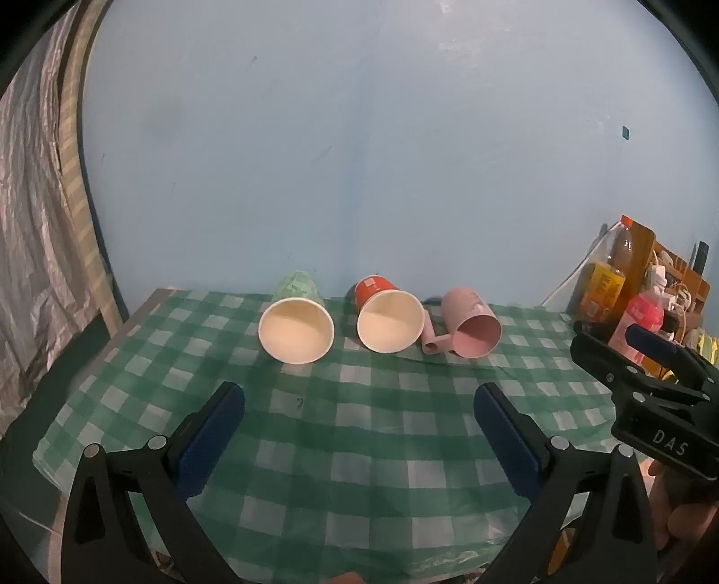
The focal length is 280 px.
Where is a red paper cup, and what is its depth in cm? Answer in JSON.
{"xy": [389, 319], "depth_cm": 37.2}
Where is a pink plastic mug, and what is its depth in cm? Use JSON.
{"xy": [472, 328], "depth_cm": 39.1}
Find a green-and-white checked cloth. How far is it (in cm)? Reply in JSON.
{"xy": [360, 449], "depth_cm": 23.1}
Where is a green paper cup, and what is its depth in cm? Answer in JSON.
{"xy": [297, 321], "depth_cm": 36.6}
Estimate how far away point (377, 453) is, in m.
0.229
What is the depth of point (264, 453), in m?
0.213
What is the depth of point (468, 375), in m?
0.333
